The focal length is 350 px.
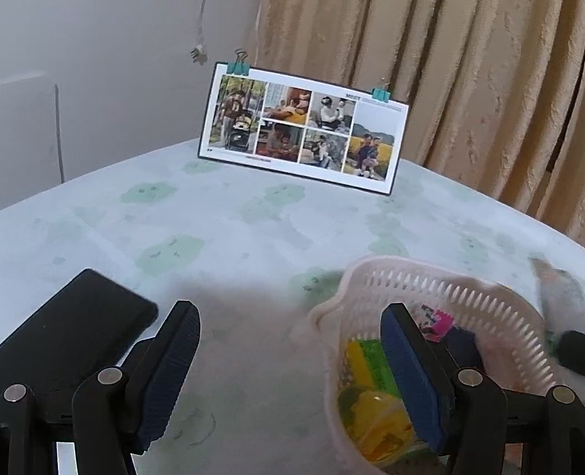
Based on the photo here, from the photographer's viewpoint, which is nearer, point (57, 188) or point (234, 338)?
point (234, 338)

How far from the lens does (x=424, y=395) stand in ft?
0.248

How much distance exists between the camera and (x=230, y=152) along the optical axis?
18.90 inches

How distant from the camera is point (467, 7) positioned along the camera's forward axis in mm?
676

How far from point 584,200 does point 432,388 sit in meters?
0.990

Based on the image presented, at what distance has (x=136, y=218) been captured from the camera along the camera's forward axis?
0.326 metres

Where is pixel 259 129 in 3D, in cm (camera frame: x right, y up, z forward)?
(-4.7, 15.3, 47.3)

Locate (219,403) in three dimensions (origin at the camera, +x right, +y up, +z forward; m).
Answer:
(-0.044, -0.103, 0.193)

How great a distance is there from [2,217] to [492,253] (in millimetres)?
609

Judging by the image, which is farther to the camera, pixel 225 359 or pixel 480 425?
pixel 225 359

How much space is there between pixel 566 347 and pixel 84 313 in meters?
0.296

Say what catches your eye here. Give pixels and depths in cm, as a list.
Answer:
- pink slotted basket [445, 297]: 23.6 cm
- photo card [304, 129]: 47.6 cm
- flat black slab [57, 348]: 18.0 cm

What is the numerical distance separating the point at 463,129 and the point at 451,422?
3.323ft

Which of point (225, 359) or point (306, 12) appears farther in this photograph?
point (306, 12)

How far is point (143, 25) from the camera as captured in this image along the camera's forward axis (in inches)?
29.03

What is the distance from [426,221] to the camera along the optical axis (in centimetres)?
46.5

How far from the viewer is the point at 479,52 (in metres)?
0.715

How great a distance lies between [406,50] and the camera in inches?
33.13
